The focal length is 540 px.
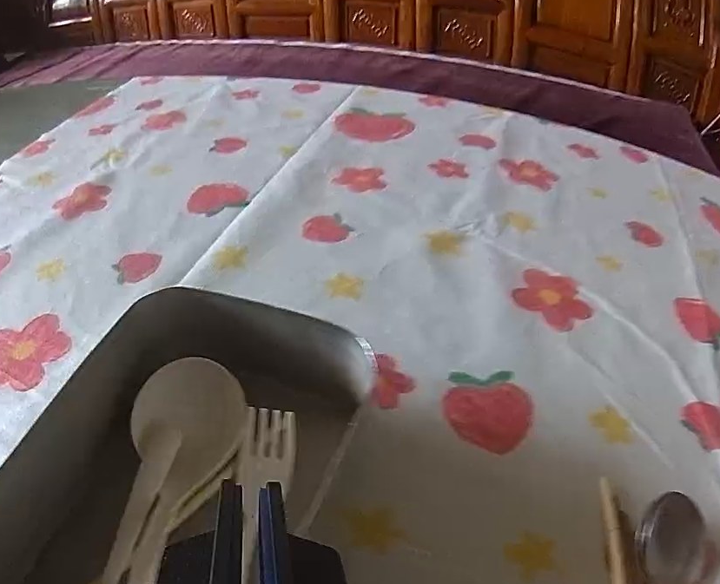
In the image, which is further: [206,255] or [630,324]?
[206,255]

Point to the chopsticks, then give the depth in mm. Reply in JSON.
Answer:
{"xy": [619, 564], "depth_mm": 201}

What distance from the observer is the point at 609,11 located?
966 mm

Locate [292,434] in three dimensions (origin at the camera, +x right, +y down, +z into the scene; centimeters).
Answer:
(-3.0, 6.5, 23.7)

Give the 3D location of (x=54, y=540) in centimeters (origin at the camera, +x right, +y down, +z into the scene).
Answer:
(-13.6, 11.2, 19.5)

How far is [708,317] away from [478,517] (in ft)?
0.820

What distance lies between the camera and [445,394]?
0.275m

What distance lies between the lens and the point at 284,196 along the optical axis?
41.8cm

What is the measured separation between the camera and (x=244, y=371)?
265mm

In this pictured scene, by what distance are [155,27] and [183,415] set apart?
143.1cm

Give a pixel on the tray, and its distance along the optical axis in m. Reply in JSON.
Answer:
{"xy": [44, 442], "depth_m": 0.189}

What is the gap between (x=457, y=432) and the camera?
25.7cm

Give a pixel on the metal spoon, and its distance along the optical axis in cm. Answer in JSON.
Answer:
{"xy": [674, 542], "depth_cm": 19.8}

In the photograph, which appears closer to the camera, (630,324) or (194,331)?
(194,331)

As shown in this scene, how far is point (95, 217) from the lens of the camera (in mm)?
399

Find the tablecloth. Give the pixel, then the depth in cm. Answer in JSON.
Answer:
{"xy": [426, 234], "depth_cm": 38.3}

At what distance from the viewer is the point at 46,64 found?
1.259 m

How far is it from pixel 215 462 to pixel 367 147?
346 mm

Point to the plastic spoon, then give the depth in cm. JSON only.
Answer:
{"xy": [188, 403], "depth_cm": 23.3}

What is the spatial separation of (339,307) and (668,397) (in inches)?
8.29

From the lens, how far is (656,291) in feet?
1.156

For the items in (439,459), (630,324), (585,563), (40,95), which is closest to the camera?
(585,563)
